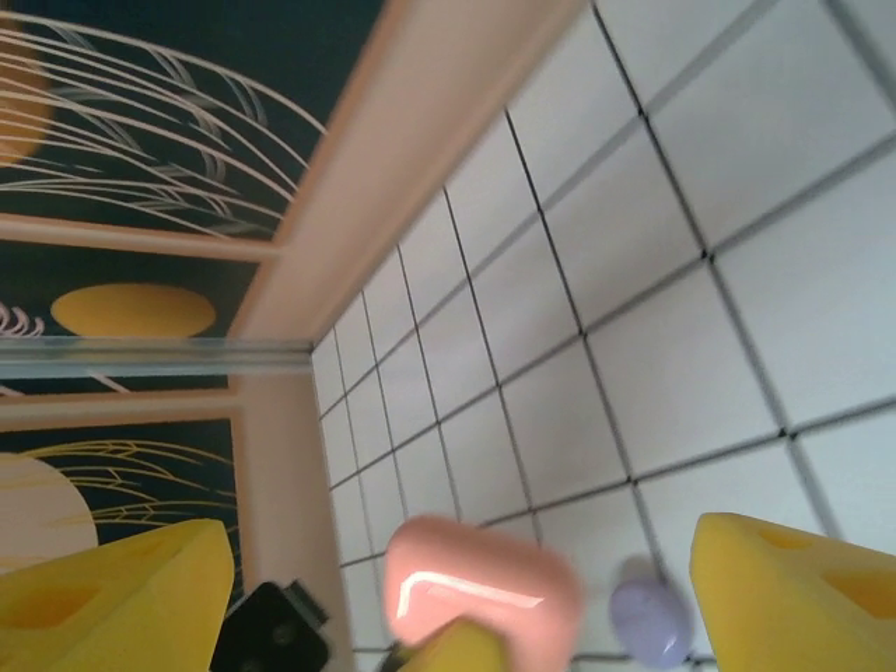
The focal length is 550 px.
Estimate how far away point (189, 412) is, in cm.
77.2
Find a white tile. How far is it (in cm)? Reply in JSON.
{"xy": [773, 115], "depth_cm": 27.0}
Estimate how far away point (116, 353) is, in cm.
73.7
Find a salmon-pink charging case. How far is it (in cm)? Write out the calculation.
Location: (452, 570)
Endpoints: (385, 571), (580, 620)
Span in pixels = √((580 − 385)² + (620 − 571)²) = 201 px
True span ≈ 5.7 cm
Distance from the camera = focal length × true span ÷ span in pixels = 550 × 5.7 ÷ 201 = 15.6 cm
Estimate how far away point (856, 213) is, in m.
0.24
